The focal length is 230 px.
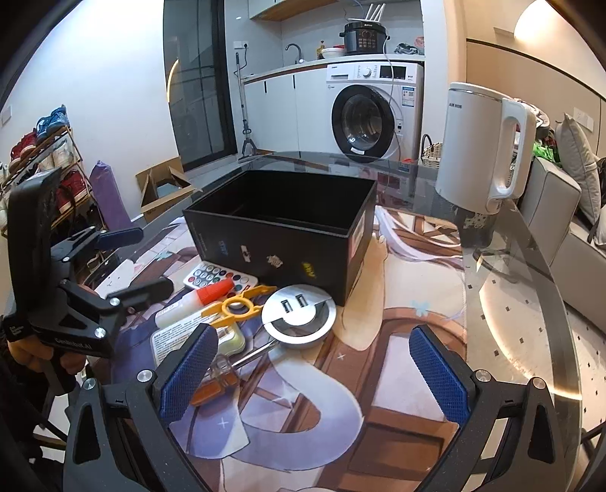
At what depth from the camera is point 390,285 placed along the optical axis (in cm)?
21.8

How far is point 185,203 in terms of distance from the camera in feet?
1.382

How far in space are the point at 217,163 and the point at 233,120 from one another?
492 mm

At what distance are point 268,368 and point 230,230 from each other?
0.122 m

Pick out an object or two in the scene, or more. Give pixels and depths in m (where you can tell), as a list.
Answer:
- orange-handled screwdriver (224, 375): 0.134 m
- label (178, 341)
- white kettle (485, 148): 0.264 m
- black open box (288, 235): 0.175 m
- patterned mat (398, 363): 0.156 m
- red cap (215, 290): 0.198 m

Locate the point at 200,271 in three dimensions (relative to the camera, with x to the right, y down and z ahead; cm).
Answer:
(-12.7, 1.1, 23.7)

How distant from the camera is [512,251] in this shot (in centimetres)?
87.6

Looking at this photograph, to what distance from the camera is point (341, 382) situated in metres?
0.149

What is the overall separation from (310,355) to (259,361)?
0.039 metres

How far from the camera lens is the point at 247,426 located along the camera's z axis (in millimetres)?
124

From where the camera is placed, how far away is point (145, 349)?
0.166 m

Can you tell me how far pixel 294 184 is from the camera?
277 mm

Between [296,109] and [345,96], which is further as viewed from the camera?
[296,109]

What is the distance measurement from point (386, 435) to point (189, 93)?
2.498 m

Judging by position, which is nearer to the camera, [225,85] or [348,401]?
[348,401]

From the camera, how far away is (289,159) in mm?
639

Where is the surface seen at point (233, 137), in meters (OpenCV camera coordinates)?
(-0.850, -1.308, 2.069)

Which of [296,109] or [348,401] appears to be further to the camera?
[296,109]
